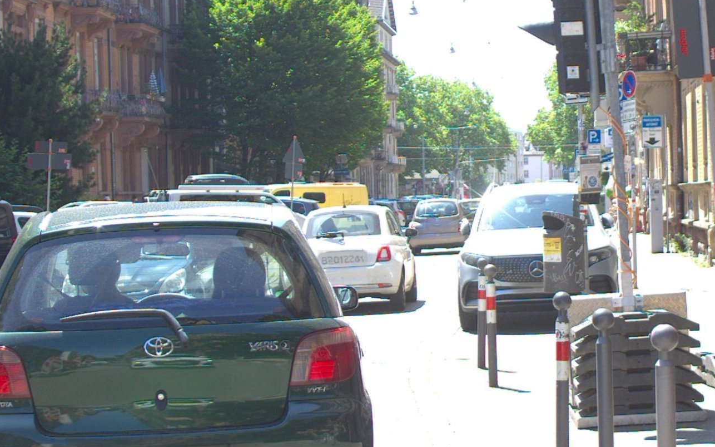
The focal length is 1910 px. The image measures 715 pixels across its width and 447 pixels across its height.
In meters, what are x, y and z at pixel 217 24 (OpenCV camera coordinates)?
(-5.84, -8.26, 79.78)

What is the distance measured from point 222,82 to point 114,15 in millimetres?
6658

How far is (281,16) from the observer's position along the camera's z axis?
79.7 metres

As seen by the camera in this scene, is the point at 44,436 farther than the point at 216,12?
No

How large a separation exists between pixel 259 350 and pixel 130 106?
2704 inches

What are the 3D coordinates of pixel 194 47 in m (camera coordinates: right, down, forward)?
(-6.85, -7.31, 80.03)

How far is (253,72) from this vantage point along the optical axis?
257 ft

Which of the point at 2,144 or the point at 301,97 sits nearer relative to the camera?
the point at 2,144

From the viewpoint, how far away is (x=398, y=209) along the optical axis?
5147 cm

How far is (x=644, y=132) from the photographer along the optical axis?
154 feet

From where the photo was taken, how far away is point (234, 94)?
78.8 metres

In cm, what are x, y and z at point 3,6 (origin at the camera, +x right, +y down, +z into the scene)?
(-1147, -699, 6198)

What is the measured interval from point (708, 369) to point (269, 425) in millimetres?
7753

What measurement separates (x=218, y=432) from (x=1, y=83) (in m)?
45.6

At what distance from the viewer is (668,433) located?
1147 cm

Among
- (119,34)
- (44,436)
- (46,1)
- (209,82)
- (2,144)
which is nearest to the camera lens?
(44,436)

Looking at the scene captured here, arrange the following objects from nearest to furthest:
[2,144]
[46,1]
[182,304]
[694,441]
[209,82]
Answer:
[182,304] < [694,441] < [2,144] < [46,1] < [209,82]

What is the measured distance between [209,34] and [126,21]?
4.55 m

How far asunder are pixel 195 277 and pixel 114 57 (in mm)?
70801

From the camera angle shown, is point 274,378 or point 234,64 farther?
point 234,64

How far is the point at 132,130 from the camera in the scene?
77259 millimetres

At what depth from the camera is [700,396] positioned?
44.2 ft

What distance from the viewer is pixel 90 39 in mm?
73900
